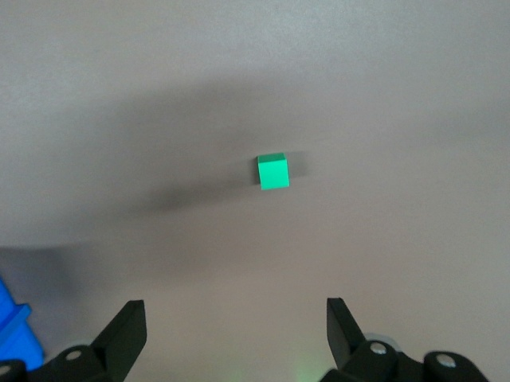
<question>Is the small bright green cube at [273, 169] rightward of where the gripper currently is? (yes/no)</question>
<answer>Yes.</answer>
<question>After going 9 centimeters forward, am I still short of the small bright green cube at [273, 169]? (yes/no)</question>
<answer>Yes.</answer>
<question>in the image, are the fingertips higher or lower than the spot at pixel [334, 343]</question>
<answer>Higher.</answer>
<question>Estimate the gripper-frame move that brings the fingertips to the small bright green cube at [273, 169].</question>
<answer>Right 3.3 centimeters, up 6.3 centimeters and forward 22.4 centimeters.</answer>
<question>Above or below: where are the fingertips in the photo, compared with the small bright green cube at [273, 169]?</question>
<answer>Below.</answer>
